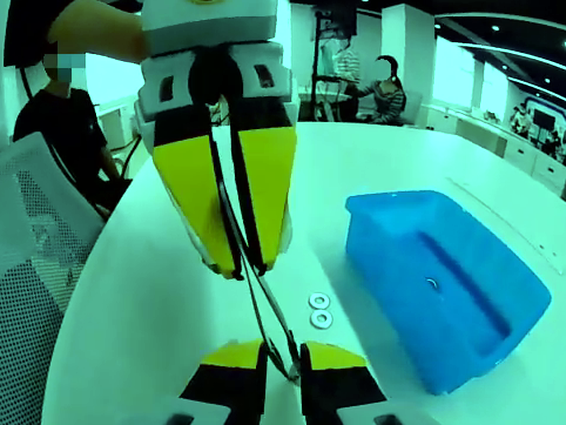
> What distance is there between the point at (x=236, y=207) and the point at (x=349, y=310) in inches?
7.1
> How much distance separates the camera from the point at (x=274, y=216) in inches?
2.8
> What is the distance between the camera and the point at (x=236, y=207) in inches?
11.4
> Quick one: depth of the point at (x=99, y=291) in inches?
6.5
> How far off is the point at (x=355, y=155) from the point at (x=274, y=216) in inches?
17.4
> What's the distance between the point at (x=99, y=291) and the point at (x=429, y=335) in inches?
9.9
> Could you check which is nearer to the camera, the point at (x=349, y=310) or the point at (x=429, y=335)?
point at (x=429, y=335)
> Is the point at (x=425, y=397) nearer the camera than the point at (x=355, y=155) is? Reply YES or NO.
YES.
